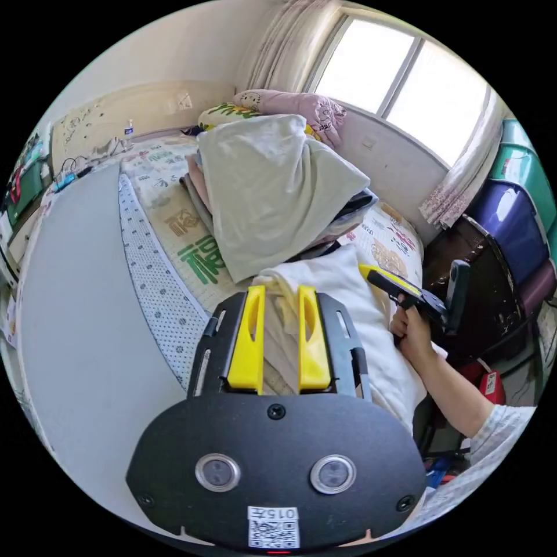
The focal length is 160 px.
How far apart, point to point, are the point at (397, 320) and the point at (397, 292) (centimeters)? 4.8 centimeters
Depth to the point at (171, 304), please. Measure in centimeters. 21.2 centimeters
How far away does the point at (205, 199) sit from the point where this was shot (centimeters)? 29.3 centimeters
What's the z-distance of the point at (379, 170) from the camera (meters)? 0.899 meters
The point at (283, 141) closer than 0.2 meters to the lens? No
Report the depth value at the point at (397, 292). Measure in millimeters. 205 millimeters
